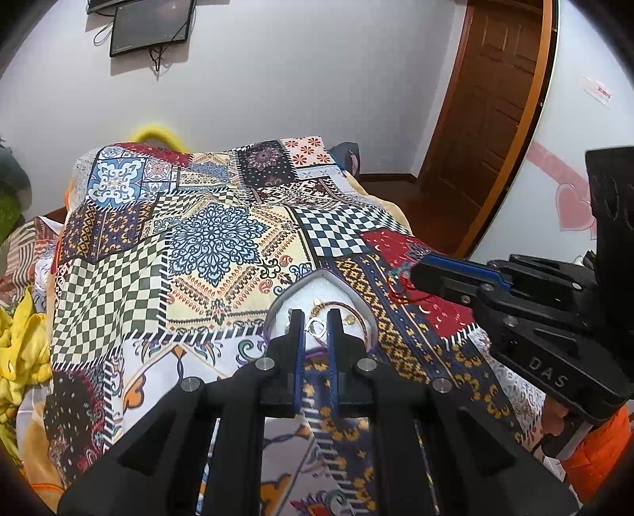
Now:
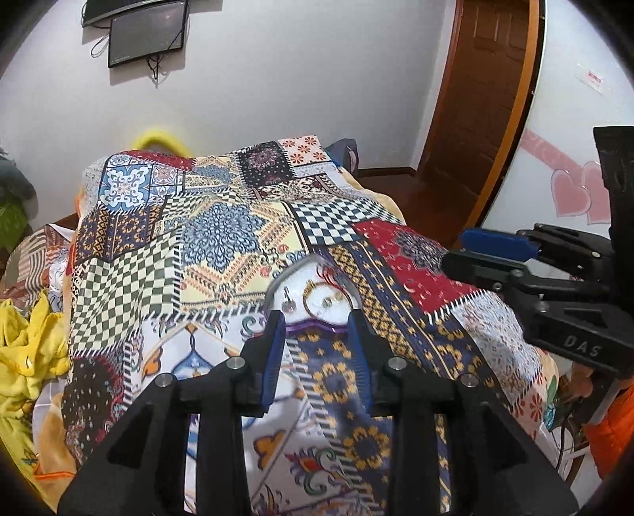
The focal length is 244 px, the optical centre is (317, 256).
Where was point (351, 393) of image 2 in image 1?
[362, 430]
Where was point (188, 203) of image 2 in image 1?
[182, 202]
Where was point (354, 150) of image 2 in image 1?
[356, 154]
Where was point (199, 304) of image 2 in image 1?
[189, 322]
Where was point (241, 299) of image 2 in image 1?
[237, 318]
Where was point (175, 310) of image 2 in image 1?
[161, 328]
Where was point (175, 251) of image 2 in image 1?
[163, 258]
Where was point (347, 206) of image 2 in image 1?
[354, 214]
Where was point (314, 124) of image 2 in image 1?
[313, 125]
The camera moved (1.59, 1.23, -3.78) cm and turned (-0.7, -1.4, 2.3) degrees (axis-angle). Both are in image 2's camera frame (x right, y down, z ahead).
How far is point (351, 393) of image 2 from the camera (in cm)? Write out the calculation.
In image 1: (362, 430)
Lens distortion: too large to triangulate
Estimated depth ≈ 20.0 cm
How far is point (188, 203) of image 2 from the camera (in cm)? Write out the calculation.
In image 1: (182, 202)
Lens distortion: too large to triangulate
Estimated depth ≈ 42.8 cm
